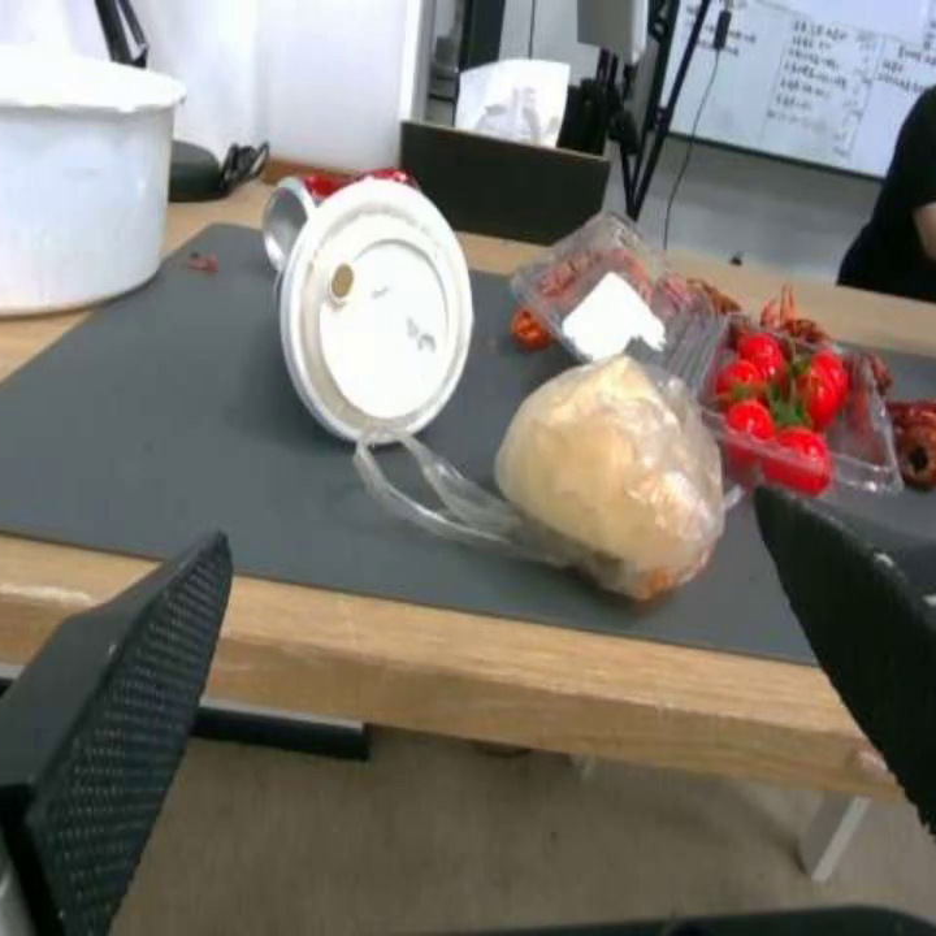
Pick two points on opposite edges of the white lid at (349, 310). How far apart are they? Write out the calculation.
Actual size ≈ 8.8 cm
Edges: (281, 317), (471, 299)
Size in pixels = sqrt((471 - 281)^2 + (317 - 299)^2) = 191 px
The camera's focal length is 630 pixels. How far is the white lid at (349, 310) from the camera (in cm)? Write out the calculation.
Depth = focal length * actual size / size in pixels = 630 * 8.8 / 191 = 29.0 cm
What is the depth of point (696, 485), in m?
0.22
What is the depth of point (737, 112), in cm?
238.4
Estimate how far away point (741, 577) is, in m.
0.27
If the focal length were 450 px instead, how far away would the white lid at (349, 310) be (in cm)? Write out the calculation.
Depth = focal length * actual size / size in pixels = 450 * 8.8 / 191 = 20.7 cm
